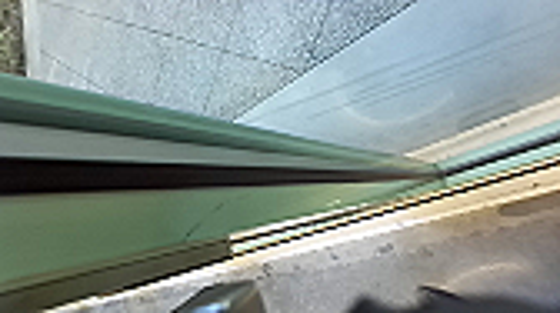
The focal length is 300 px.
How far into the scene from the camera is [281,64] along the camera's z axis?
3.533ft

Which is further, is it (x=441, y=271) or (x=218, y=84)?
(x=218, y=84)

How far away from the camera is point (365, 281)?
39.71 inches

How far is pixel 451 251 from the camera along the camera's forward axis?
85.6 centimetres

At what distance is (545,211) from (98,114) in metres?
0.960

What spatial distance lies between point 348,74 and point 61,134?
3.166 feet

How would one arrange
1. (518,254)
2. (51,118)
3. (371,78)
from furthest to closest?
(371,78), (518,254), (51,118)

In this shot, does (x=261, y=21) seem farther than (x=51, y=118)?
Yes

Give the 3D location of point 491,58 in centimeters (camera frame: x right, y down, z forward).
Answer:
(58.4, -27.1, 82.4)

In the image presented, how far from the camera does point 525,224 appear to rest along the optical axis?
0.759 metres

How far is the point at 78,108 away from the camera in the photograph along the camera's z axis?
14.1 cm

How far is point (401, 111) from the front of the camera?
93.7 centimetres

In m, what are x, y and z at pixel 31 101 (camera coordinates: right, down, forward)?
(-0.105, -0.023, 0.127)

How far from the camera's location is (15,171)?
0.109 m

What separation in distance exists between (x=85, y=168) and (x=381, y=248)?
3.246ft

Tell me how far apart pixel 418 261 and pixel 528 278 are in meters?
0.258

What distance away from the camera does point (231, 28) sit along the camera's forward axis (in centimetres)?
113.2

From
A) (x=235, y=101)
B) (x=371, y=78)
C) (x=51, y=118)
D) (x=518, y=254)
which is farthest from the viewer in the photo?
(x=235, y=101)

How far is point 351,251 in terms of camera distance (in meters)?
1.042

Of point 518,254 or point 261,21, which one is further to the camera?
point 261,21

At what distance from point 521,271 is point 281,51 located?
3.127 ft

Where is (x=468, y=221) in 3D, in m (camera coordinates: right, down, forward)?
(0.526, 0.182, 0.834)
